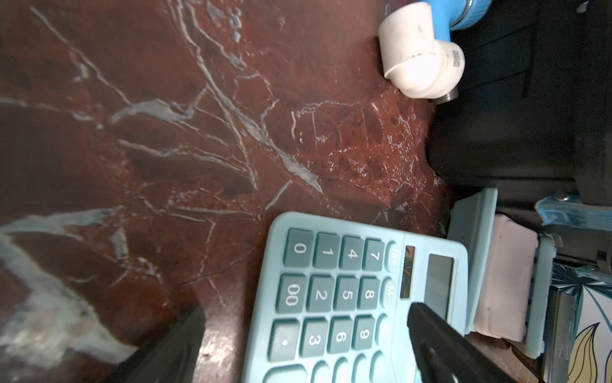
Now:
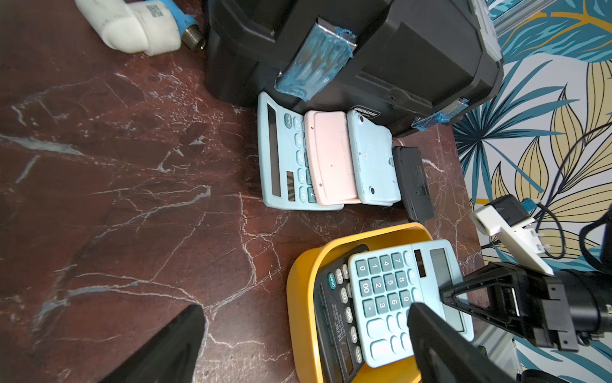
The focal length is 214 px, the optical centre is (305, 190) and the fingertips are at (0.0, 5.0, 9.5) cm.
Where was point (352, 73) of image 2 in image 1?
out of view
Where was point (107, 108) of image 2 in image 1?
[355, 142]
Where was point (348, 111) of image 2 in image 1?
[543, 236]
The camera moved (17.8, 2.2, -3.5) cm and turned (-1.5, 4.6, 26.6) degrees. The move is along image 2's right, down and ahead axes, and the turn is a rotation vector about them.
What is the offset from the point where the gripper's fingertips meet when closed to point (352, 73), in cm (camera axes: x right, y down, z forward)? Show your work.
Same point in image 1: out of view, so can't triangulate
Depth ≈ 21.3 cm
Right of the camera ≈ 4.7 cm
Down from the camera ≈ -10.9 cm
From the fingertips = (right, down, depth) - fingertips = (4.7, -10.9, 21.3) - (0.0, 5.0, 9.5) = (4.7, -15.9, 11.8) cm
If I closed now, would that point be between the fingertips? no
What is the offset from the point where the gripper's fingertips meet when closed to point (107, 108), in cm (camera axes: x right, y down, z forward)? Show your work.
Same point in image 1: (355, 142)
Lens distortion: small
Corrected for the turn = (355, 142) rotated by (1.5, -4.6, -26.6) degrees = (310, 123)
Shift in x = 310 - 107 = 203 px
Pixels from centre = 310 - 305 = 5 px
Depth = (focal length * move right - pixels from centre * move ahead) / shift = (214 * 17.8 - 5 * (-3.5)) / 203 = (3809.2 - (-17.5)) / 203 = 3826.7 / 203 = 18.9 cm
Right of the camera ≈ -17.5 cm
Down from the camera ≈ -6.8 cm
From the fingertips = (right, down, depth) - fingertips = (-17.5, -6.8, 18.9) - (0.0, 5.0, 9.5) = (-17.5, -11.8, 9.4) cm
If I closed now, would that point be between the fingertips? no
